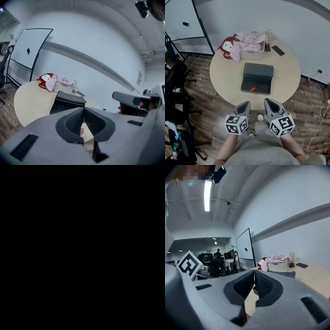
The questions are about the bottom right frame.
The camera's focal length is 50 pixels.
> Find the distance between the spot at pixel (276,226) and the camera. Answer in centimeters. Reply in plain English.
The spot at pixel (276,226) appears at a camera distance of 81.8 cm.
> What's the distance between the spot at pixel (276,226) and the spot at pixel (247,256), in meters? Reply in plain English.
The spot at pixel (276,226) and the spot at pixel (247,256) sit about 1.155 m from each other.
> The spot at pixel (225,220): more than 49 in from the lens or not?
yes
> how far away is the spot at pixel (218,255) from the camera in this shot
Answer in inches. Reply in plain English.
From where the picture was taken, the spot at pixel (218,255) is about 76.6 in away.
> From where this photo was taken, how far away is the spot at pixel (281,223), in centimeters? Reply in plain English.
Seen from the camera, the spot at pixel (281,223) lies at a depth of 71.2 cm.
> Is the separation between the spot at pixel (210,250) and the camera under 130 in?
no
